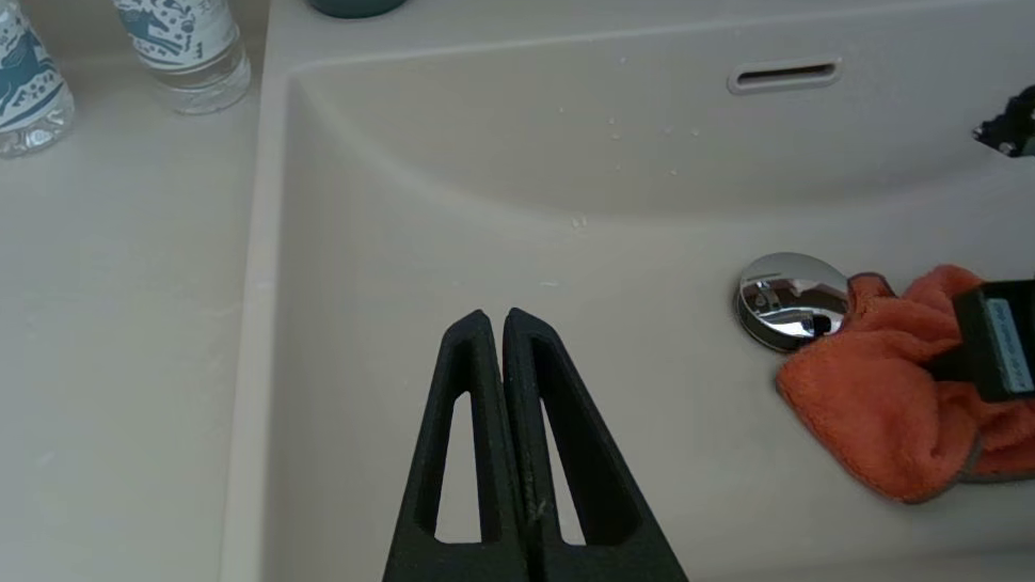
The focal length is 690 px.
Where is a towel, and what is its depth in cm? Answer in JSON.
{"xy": [910, 431], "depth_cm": 34.7}
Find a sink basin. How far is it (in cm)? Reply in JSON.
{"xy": [545, 175], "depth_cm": 44.1}
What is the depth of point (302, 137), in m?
0.372
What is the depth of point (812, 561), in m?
0.342
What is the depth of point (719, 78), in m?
0.406
